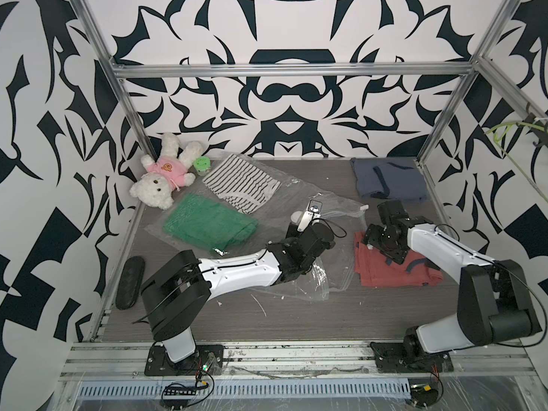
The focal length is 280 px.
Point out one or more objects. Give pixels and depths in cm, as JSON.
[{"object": "blue tank top", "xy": [380, 177], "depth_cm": 114.7}, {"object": "clear plastic vacuum bag", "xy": [243, 206], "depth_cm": 105.2}, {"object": "striped white black garment", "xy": [248, 188], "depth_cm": 111.6}]
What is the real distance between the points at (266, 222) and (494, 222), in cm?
72.3
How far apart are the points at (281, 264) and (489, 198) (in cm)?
72.5
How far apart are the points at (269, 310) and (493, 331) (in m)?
0.556
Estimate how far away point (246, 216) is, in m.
1.027
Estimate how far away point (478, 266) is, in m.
0.472
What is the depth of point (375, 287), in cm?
88.3
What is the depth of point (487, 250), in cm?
90.4
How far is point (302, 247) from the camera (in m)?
0.633
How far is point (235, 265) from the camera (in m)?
0.524
